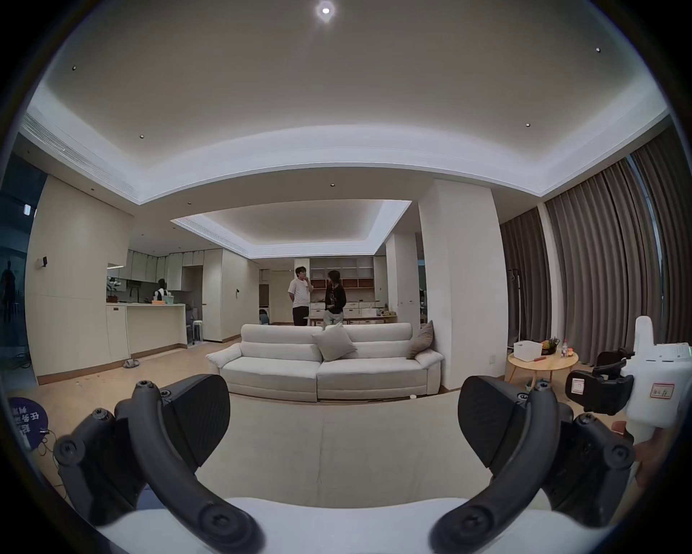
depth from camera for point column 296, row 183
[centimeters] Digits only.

207

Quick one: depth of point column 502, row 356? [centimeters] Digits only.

177

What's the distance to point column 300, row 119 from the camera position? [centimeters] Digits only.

153

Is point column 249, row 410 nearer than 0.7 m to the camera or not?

No.

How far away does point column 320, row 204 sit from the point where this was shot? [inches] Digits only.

130

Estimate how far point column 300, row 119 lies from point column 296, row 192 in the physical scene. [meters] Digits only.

0.90

